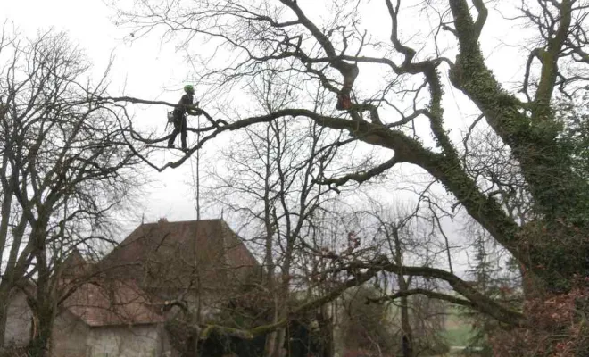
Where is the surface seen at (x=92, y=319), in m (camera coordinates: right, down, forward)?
(-8.81, 6.16, 26.25)

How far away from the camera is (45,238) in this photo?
50.0ft

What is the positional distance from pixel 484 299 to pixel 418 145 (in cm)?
285

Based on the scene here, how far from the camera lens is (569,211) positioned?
9.12 m

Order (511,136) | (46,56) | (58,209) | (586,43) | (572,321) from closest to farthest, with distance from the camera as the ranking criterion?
(572,321) → (511,136) → (586,43) → (58,209) → (46,56)

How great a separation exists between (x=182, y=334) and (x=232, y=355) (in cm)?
239

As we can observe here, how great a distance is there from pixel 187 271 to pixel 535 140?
9509 millimetres

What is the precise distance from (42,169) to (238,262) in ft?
21.3

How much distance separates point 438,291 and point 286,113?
4.03 m

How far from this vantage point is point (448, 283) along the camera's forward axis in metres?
10.1

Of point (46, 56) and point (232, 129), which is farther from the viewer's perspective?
point (46, 56)

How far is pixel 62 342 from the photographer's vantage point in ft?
87.1

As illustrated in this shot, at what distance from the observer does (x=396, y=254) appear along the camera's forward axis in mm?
10039

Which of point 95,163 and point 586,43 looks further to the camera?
point 586,43

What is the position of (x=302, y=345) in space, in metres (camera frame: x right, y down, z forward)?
(0.32, 6.34, 22.83)

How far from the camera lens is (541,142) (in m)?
9.82

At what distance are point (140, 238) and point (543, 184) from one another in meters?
11.8

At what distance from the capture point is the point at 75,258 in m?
15.0

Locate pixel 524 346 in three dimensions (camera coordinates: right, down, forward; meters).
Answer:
(2.80, 2.05, 7.35)

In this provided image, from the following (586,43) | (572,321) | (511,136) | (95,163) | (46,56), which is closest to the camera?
(572,321)

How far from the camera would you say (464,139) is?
28.9 ft

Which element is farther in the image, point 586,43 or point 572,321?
point 586,43

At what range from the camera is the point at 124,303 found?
51.6ft
